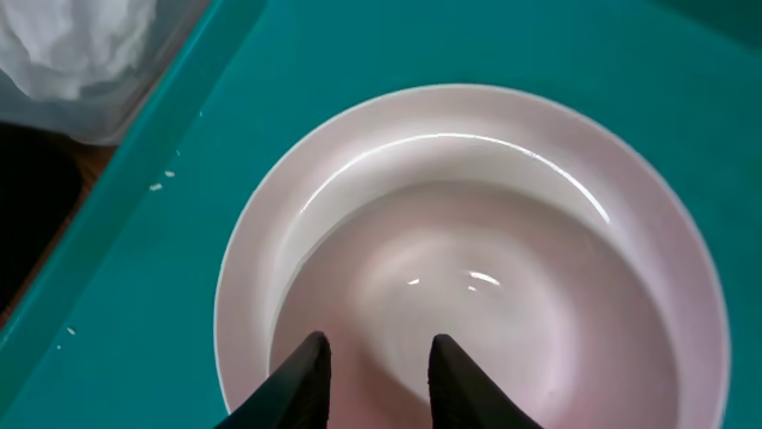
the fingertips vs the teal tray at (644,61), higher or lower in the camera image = Lower
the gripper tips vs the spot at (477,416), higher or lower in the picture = Higher
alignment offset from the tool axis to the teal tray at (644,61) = Right: 4.3 inches / up: 2.5 inches
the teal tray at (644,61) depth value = 6.2 inches
